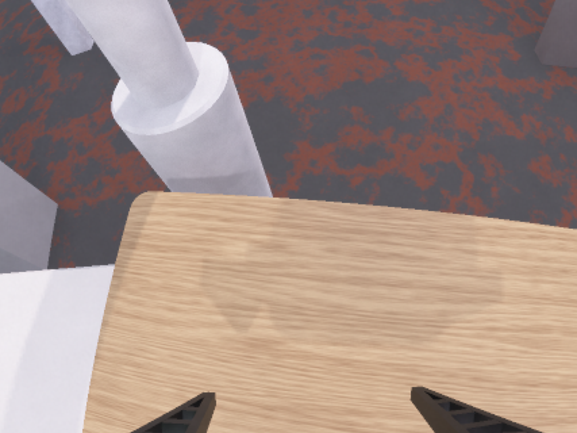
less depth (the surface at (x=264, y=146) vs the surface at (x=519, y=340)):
The surface at (x=519, y=340).
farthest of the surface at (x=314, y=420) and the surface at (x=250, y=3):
The surface at (x=250, y=3).
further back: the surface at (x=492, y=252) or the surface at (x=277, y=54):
The surface at (x=277, y=54).
